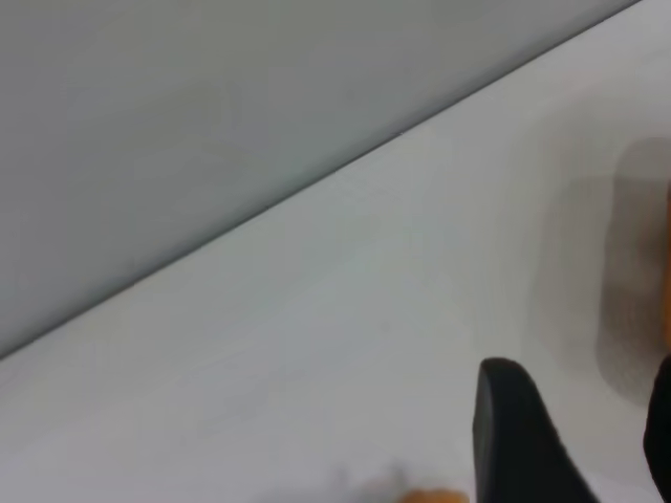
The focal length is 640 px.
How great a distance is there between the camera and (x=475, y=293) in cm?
44.7

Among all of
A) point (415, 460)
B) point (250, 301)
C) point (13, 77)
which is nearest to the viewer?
point (13, 77)

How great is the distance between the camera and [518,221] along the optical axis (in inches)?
18.48

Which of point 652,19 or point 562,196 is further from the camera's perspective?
point 652,19

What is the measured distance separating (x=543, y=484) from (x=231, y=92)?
34.4 cm

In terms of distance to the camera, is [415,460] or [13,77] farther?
[415,460]

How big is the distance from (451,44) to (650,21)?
0.647 feet

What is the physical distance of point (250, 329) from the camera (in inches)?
17.45

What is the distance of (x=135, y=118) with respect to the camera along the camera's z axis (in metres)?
0.36

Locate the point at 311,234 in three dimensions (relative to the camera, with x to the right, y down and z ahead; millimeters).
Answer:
(-23, -19, 473)

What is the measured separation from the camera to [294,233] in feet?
1.55

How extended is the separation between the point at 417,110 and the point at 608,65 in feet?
0.53

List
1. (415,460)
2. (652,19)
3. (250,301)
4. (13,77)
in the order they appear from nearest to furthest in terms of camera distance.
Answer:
(13,77), (415,460), (250,301), (652,19)

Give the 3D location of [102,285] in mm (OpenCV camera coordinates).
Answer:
(-173, 19, 465)

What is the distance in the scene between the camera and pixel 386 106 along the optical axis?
0.49 meters

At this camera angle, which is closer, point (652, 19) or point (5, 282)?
point (5, 282)

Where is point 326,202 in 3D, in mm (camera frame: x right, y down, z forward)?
(-12, -43, 484)

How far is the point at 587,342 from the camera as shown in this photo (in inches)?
16.89

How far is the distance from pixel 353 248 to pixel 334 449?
0.14 meters

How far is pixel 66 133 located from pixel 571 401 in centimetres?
33.9

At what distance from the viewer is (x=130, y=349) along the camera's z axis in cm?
44.1

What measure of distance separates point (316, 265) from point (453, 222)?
0.347 feet

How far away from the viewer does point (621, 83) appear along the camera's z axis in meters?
0.52
